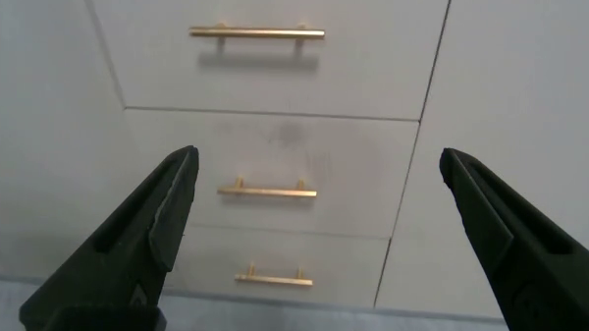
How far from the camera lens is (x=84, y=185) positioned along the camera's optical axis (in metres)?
0.579

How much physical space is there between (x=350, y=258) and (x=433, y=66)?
15.78 inches

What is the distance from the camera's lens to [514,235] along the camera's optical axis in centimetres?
8.6

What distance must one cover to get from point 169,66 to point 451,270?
2.148 ft

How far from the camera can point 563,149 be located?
0.469 m

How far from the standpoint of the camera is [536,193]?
0.523 m

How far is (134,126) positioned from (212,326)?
1.752 ft

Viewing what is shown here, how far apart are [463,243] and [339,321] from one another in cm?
35.9

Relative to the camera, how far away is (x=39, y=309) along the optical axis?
2.56 inches

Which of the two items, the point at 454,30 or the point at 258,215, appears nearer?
the point at 454,30

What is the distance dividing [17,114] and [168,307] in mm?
549

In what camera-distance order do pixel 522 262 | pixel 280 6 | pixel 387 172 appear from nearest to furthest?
pixel 522 262
pixel 280 6
pixel 387 172

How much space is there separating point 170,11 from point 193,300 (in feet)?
2.282

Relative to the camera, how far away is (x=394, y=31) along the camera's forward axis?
38.2cm

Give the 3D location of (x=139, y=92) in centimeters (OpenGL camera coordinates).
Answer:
(-21.6, 10.1, -44.7)

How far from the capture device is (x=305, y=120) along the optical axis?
462 mm

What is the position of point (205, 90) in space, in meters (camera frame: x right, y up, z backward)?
(-0.122, 0.103, -0.441)

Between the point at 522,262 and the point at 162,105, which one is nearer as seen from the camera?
the point at 522,262

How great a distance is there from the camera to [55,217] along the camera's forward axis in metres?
0.653

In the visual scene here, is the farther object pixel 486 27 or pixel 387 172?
pixel 387 172

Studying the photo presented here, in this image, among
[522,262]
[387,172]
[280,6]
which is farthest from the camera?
[387,172]

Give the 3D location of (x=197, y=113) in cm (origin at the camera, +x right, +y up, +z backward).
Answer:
(-14.0, 7.5, -46.4)

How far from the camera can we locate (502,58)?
1.291 ft
